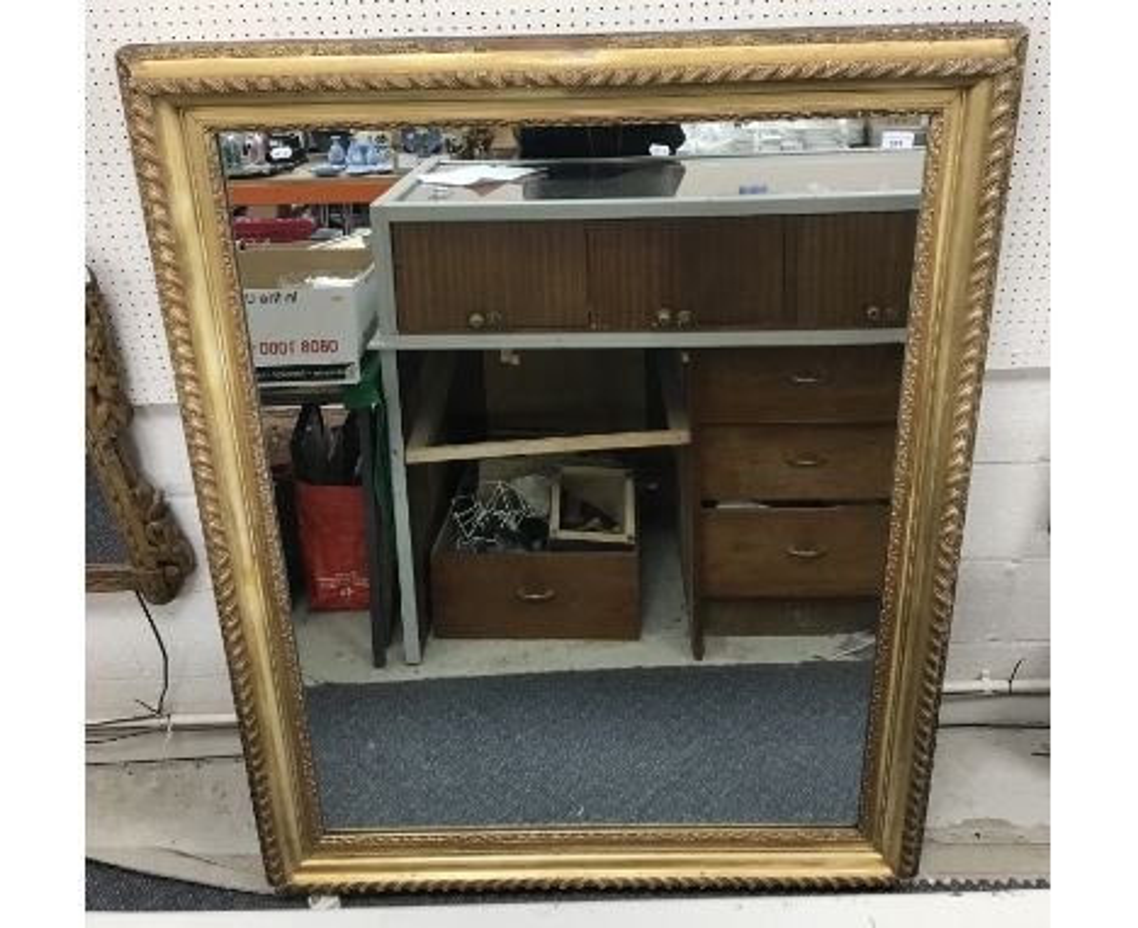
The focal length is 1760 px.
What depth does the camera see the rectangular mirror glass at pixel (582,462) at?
2.61 m
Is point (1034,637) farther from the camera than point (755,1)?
yes
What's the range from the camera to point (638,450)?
2.59 m
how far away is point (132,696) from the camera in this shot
2.98 m
